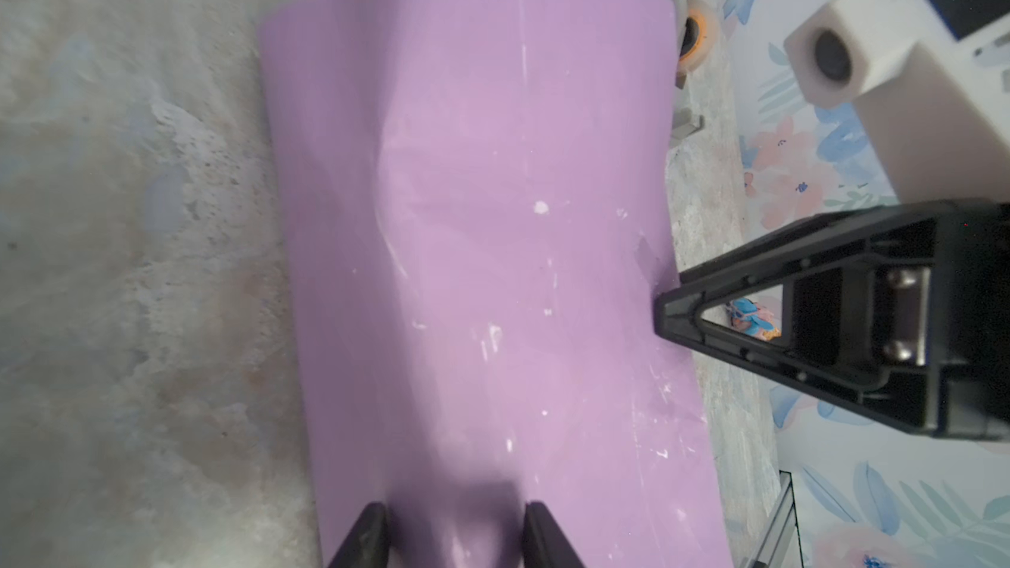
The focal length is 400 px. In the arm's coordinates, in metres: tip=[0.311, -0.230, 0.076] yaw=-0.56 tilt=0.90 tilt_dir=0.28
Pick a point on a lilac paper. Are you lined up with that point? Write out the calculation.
Lilac paper: at (470, 81)
Where the gripper would land, going straight down: (456, 524)
Offset right in the picture ≈ -0.012 m (measured in the arm's xy plane; from this camera angle, the point appears right of the landing spot)
Offset up in the picture ≈ 0.092 m
Picture right, in the arm's axes = (cos(yaw), sin(yaw)) = (cos(-0.56), sin(-0.56)) = (0.847, -0.531)
Picture up, in the arm's axes = (-sin(yaw), cos(yaw)) = (0.531, 0.847)
Move = offset right × picture right + offset up × picture up = -0.012 × (0.847, -0.531) + 0.092 × (0.531, 0.847) = (0.039, 0.084) m
Goal = tip + move = (0.311, -0.230) + (0.039, 0.084) = (0.350, -0.146) m
Length of the move = √(0.039² + 0.084²) = 0.093 m
Lined up (within 0.02 m)? 0.093 ≥ 0.02, so no
